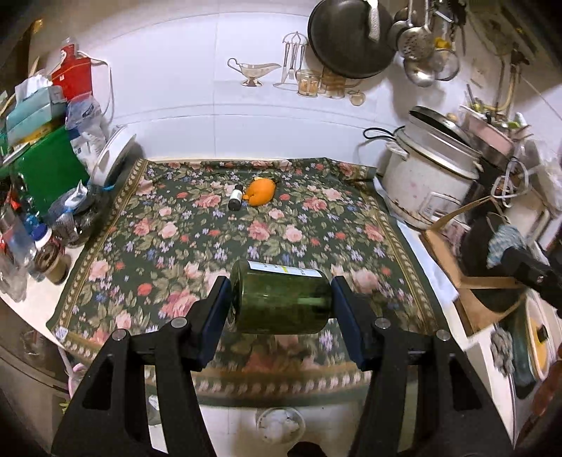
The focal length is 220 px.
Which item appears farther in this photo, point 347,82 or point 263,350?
point 347,82

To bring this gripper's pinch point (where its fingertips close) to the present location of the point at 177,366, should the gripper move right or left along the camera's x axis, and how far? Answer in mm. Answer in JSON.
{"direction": "left", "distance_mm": 32}

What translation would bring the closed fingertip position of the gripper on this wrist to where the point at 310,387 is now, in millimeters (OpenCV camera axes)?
(39, 178, 97)

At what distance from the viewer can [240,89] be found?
45.6 centimetres

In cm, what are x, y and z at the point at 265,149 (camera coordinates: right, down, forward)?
(-4.4, -21.5, 57.6)

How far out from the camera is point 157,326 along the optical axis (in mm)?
261

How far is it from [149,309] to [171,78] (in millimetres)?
532

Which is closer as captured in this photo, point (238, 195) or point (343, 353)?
point (343, 353)

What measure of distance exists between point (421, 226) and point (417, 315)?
0.246m

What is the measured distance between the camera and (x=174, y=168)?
56.6cm

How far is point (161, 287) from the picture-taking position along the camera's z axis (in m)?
0.312

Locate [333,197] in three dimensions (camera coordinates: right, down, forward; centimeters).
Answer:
(13.6, -7.7, 55.2)

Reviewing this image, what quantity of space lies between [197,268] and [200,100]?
0.419 m

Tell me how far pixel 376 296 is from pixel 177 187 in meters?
0.527

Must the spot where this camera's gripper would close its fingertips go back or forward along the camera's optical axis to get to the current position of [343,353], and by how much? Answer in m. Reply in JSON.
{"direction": "forward", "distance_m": 0.136}

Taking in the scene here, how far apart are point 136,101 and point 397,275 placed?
0.777 m

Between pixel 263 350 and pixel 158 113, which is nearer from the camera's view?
pixel 263 350

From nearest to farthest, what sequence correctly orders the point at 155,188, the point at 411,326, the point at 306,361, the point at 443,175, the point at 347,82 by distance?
1. the point at 306,361
2. the point at 411,326
3. the point at 443,175
4. the point at 347,82
5. the point at 155,188

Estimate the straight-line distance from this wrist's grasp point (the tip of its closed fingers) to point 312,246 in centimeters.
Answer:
29.5

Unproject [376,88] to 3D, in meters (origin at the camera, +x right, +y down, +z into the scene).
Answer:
(0.254, -0.371, 0.454)

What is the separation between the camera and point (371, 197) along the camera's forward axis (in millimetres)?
566

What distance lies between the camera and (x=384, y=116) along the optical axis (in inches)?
20.08

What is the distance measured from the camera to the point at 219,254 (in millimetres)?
380

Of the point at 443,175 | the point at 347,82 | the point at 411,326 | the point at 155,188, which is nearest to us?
the point at 411,326

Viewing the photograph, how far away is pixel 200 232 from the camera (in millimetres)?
414

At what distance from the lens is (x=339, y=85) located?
456 mm

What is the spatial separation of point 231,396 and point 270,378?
0.059m
